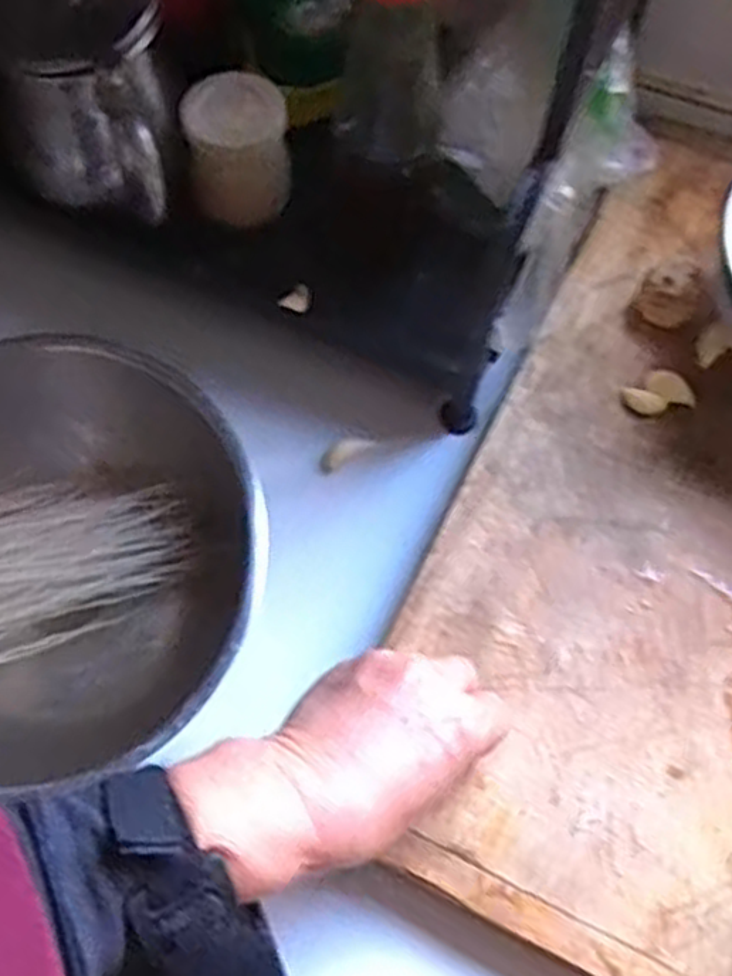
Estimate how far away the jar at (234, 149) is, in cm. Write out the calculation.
Edges: (234, 70), (234, 228)
Physical span ≈ 8.7 cm
Span in pixels = 228 - 70 = 158 px
Focal length ≈ 960 px
Depth = focal length * physical span / span in pixels = 960 * 8.7 / 158 = 52.9 cm
